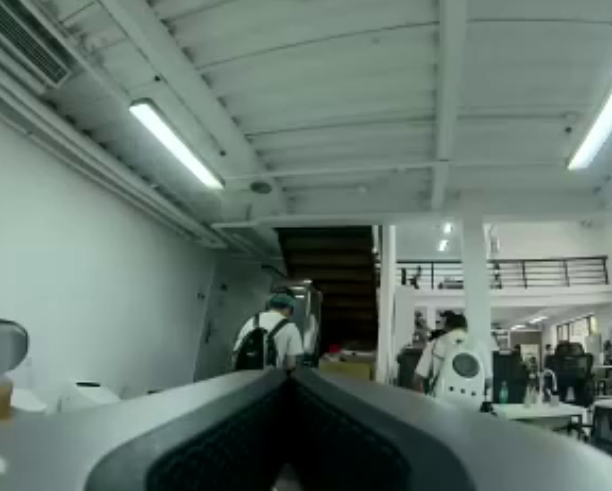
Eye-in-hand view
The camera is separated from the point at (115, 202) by 318.1 centimeters.
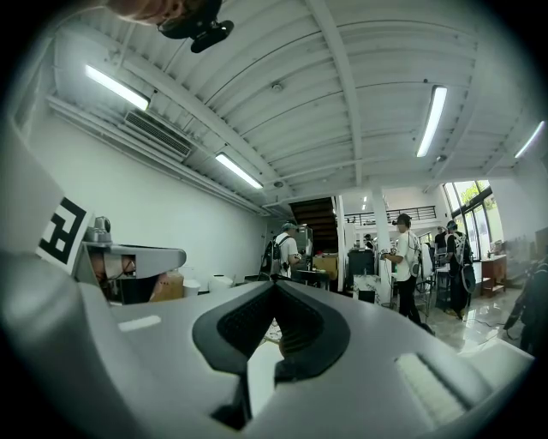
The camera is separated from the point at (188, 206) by 257.2 centimeters.
